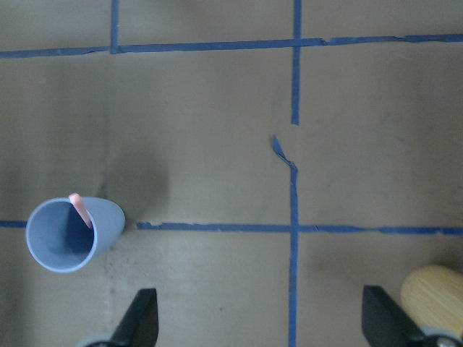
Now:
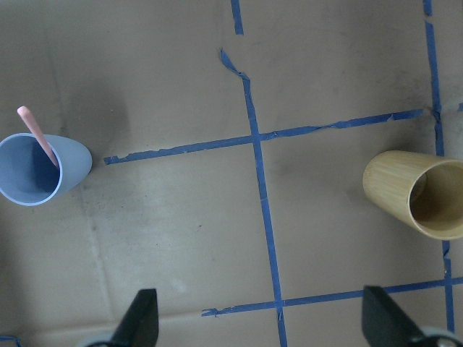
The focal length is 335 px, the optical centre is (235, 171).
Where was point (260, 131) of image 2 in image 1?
[299, 223]
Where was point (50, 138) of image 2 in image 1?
[89, 202]
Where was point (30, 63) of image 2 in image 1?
[84, 118]
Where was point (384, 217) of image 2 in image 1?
hidden
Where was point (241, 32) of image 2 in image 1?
[296, 123]
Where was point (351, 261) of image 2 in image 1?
out of view
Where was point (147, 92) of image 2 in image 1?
[192, 165]
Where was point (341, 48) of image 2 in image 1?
[396, 154]
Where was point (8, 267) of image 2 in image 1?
[18, 314]
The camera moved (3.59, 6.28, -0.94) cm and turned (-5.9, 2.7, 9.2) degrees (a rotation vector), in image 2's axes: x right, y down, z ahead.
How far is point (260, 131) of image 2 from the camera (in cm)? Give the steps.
Same point in image 1: (299, 223)
Lens distortion: small
With the camera's turn undone = (299, 223) rotated by (5.9, -2.7, -9.2) degrees = (287, 179)
Parallax in y = 179 - 131 = 48 px
Pixels from centre = 179 - 171 = 8 px
Depth = (focal length * move down - pixels from centre * move ahead) / parallax = (335 * 6.28 - 8 * (-0.94)) / 48 = (2103.8 - (-7.52)) / 48 = 2111.32 / 48 = 44.0 cm
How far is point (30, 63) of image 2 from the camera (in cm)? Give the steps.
Same point in image 1: (84, 118)
Lens distortion: small
With the camera's turn undone = (84, 118) rotated by (5.9, -2.7, -9.2) degrees = (52, 108)
Parallax in y = 108 - 63 = 45 px
Pixels from centre = 108 - 171 = -63 px
Depth = (focal length * move down - pixels from centre * move ahead) / parallax = (335 * 6.28 - (-63) * (-0.94)) / 45 = (2103.8 - 59.22) / 45 = 2044.58 / 45 = 45.4 cm
